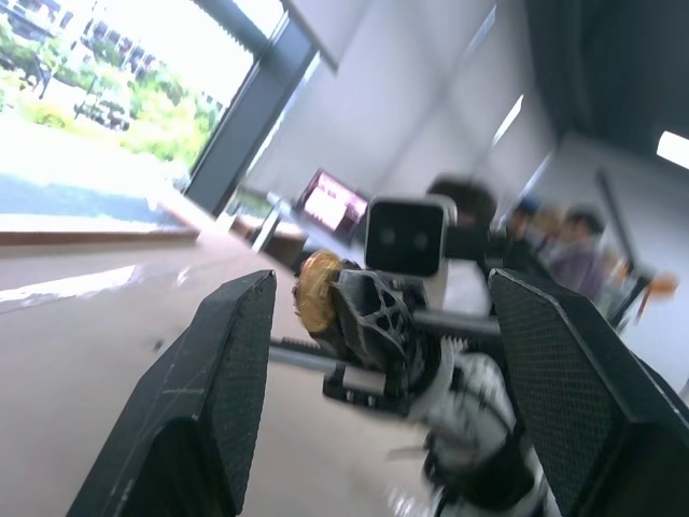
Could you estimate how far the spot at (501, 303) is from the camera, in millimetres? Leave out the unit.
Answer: 103
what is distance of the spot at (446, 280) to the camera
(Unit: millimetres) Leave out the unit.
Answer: 213
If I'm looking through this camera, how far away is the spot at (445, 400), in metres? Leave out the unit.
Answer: 0.259
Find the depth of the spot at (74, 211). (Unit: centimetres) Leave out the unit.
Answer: 44.2
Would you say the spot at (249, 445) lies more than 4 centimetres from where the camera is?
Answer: yes
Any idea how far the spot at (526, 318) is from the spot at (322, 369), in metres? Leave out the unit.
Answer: 0.105
